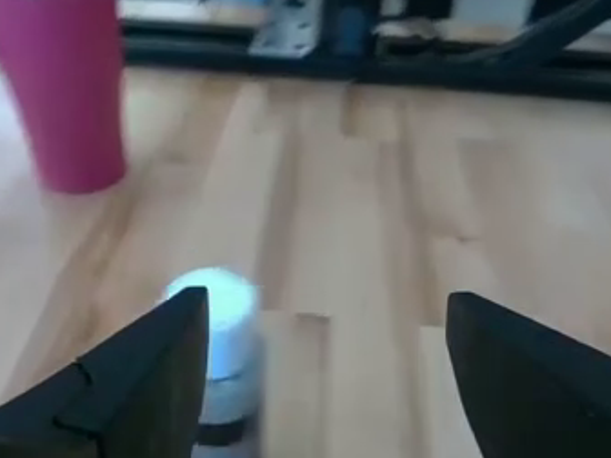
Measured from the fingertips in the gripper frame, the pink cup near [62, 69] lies 13.1 centimetres to the left, 1.7 centimetres up and 24.1 centimetres forward.
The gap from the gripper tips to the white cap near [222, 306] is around 6.5 centimetres.
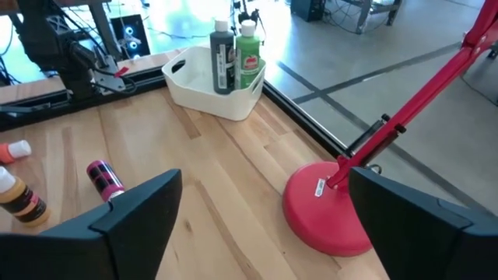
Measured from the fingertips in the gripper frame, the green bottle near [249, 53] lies 0.8 centimetres to the left, 3.6 centimetres up and 42.7 centimetres forward.
